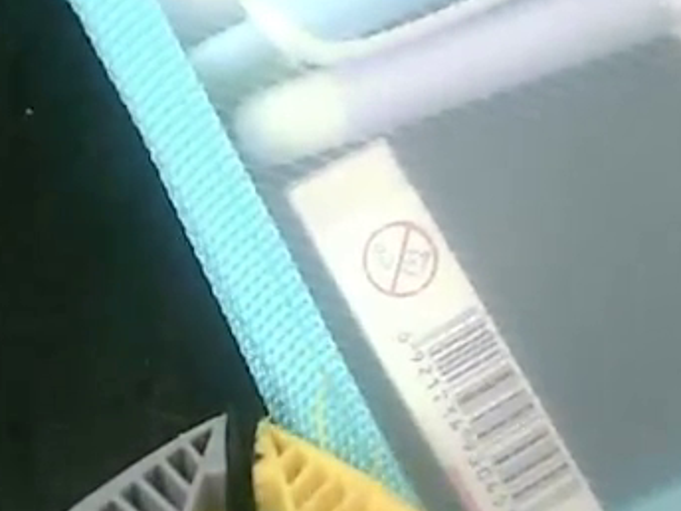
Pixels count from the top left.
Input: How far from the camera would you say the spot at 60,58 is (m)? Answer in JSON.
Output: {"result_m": 0.183}
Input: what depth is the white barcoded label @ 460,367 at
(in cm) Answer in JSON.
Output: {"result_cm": 15.3}
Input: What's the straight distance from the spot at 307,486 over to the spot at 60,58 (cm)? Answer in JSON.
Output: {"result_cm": 10.7}
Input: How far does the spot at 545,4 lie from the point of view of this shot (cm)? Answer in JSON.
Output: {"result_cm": 16.7}
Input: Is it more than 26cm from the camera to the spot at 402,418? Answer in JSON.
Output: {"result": false}
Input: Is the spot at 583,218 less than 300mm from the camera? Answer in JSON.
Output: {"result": true}
